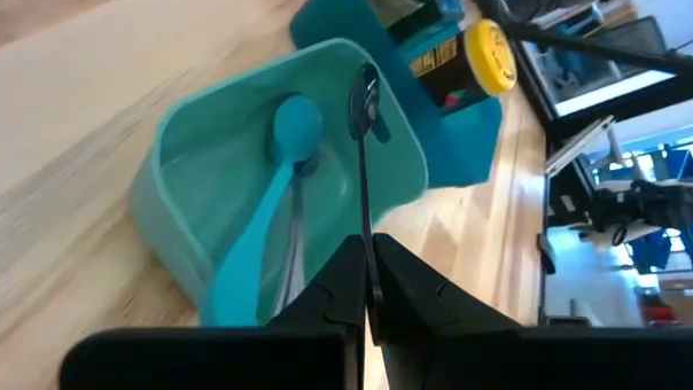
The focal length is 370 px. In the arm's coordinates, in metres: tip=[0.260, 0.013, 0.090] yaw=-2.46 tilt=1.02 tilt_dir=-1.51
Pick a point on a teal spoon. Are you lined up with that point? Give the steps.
Teal spoon: pixel (269, 207)
Going straight down, the gripper lands at: (209, 292)
Error right in the image ≈ -0.001 m
Error up in the image ≈ 0.030 m
Image right, in the arm's axes = (cos(yaw), sin(yaw)) = (cos(-2.46), sin(-2.46)) = (-0.777, -0.630)
Image up, in the arm's axes = (-sin(yaw), cos(yaw)) = (0.630, -0.777)
Move = error right · image right + error up · image up = -0.001 · (-0.777, -0.630) + 0.030 · (0.630, -0.777) = (0.020, -0.023) m
Goal = tip + move = (0.260, 0.013) + (0.020, -0.023) = (0.280, -0.010) m
Distance to move = √(0.020² + (-0.023)²) = 0.030 m
Lined up (within 0.02 m)? 0.030 ≥ 0.02, so no
